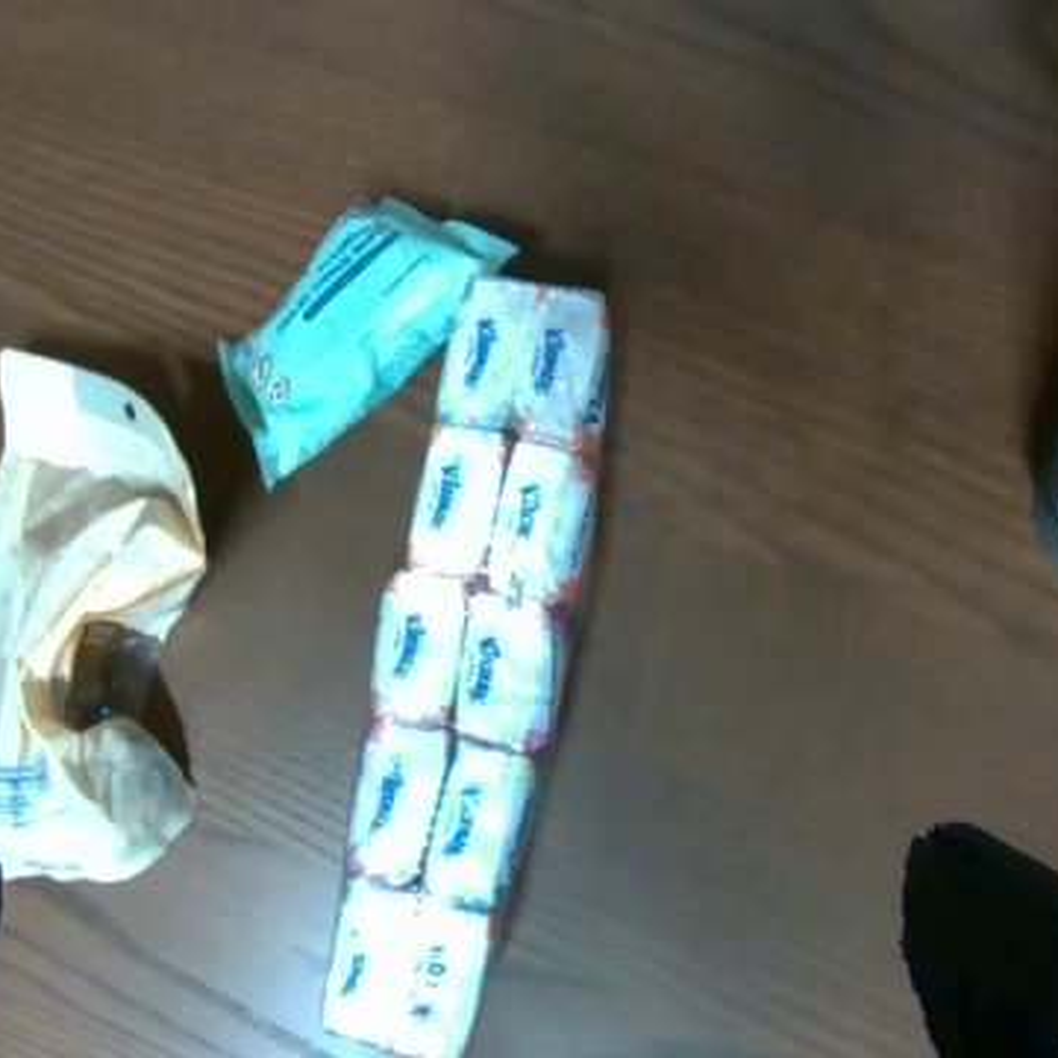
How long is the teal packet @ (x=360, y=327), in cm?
11.2

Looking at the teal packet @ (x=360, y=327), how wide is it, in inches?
2.3

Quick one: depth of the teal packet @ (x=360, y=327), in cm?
37.0

